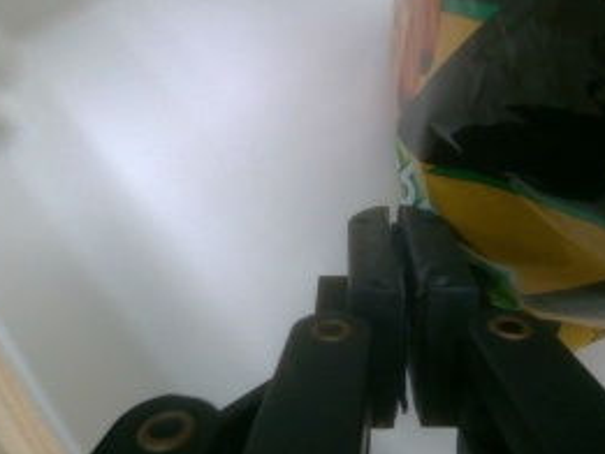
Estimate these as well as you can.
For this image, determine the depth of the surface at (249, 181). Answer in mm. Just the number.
161
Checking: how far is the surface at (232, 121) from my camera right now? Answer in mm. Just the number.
168
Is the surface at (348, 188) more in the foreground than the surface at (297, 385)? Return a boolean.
False
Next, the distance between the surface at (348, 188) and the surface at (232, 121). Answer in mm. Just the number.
45
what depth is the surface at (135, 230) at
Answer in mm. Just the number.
157
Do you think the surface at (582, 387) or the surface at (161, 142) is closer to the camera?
surface at (582, 387)
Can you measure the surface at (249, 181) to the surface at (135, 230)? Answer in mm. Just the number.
37
